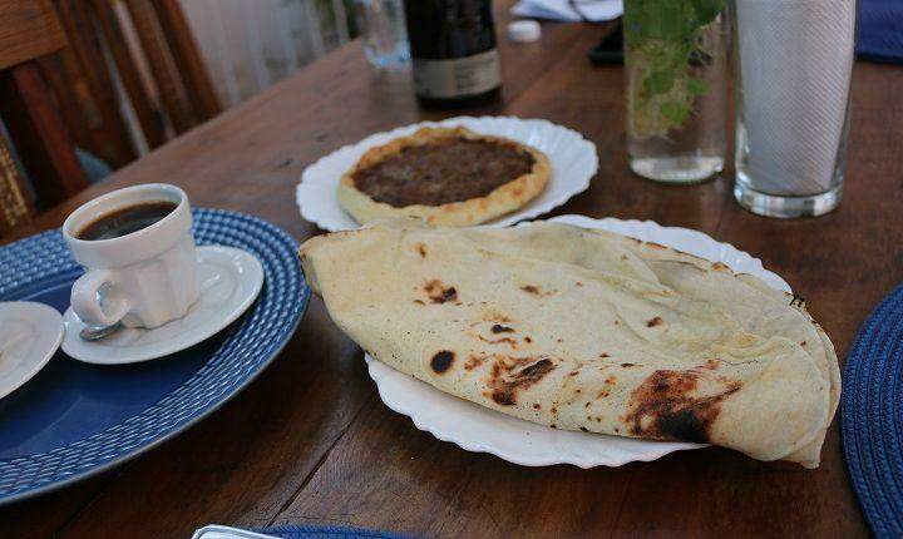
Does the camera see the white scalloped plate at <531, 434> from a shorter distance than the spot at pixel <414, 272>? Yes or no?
yes
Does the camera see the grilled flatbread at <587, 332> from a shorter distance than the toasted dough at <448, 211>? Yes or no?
yes
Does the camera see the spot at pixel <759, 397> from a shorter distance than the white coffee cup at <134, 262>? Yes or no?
yes
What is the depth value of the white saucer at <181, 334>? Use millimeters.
630 mm
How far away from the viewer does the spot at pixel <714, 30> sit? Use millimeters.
702 mm
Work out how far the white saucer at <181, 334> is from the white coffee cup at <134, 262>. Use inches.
1.7 in
